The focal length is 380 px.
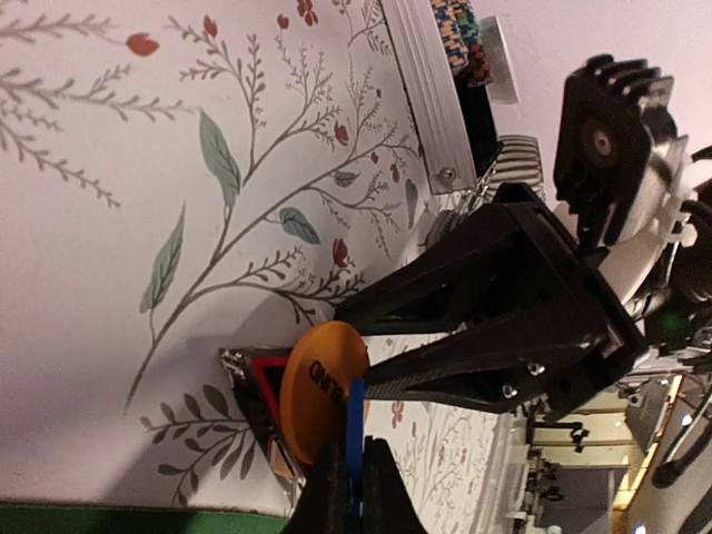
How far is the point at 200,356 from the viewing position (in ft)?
0.296

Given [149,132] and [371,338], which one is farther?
[371,338]

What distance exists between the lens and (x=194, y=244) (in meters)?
0.092

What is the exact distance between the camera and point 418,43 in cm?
21.9

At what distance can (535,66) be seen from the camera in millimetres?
547

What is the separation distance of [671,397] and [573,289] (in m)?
0.958

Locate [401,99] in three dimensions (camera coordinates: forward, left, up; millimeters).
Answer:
(229, -31, 105)

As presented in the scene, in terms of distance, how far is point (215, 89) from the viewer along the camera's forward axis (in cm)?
9.9

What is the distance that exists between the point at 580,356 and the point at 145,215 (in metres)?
0.136

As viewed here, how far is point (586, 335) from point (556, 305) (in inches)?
0.60

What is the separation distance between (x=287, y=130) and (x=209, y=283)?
0.063 meters

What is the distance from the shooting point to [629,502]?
3.140 meters

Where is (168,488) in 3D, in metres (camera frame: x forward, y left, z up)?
(0.074, 0.045, -0.056)

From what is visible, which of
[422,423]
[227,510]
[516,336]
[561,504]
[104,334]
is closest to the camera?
[104,334]

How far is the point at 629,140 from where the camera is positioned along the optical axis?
0.072 metres

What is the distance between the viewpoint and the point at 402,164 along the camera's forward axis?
0.715 feet

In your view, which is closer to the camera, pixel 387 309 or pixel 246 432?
pixel 246 432

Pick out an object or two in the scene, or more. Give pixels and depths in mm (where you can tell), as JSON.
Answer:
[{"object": "blue disc", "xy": [355, 428]}, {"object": "orange disc", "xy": [323, 388], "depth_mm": 107}, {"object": "triangular marker", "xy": [254, 384], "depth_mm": 95}]
